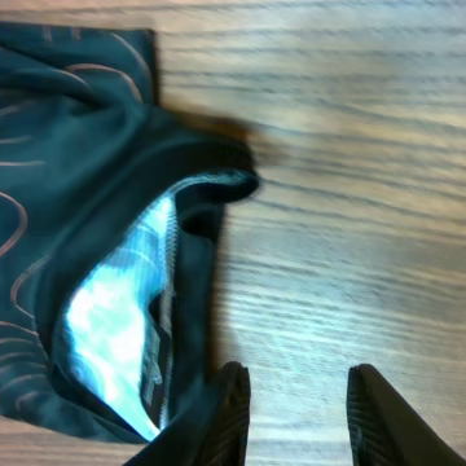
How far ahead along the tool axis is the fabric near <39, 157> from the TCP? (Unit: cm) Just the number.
10.5
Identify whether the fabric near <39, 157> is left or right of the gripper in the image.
left
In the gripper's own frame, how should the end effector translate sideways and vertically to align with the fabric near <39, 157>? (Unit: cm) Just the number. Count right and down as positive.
(-11.2, -2.5)
